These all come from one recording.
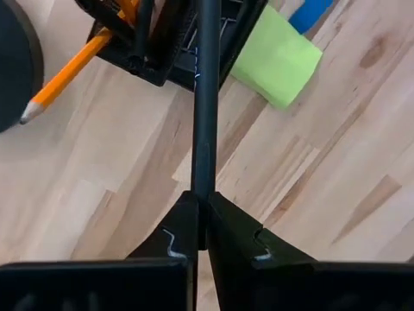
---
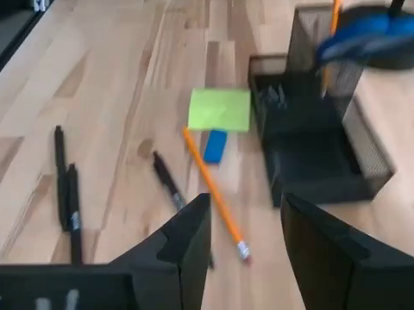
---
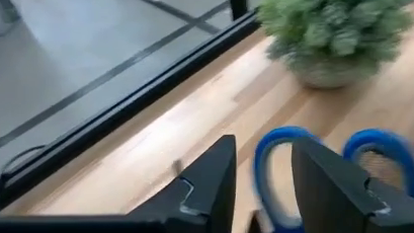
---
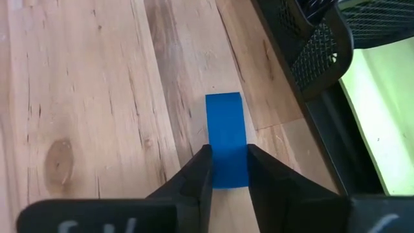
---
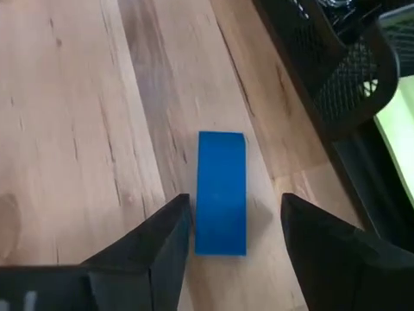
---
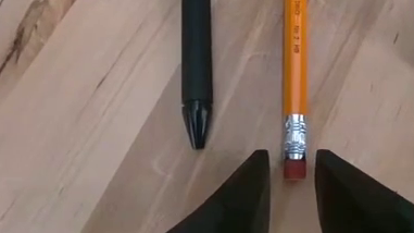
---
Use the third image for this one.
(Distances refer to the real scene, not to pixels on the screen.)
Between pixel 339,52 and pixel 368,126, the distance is 9.6cm.
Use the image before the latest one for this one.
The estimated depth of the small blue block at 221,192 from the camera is 10.6cm.
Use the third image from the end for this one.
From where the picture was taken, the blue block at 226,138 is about 9.8cm away.
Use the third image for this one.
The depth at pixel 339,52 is 26.2cm.
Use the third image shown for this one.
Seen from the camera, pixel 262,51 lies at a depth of 43.3cm.
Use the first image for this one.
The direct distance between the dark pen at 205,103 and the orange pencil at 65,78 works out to 8.2cm.
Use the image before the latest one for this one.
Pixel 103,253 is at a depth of 6.2cm.
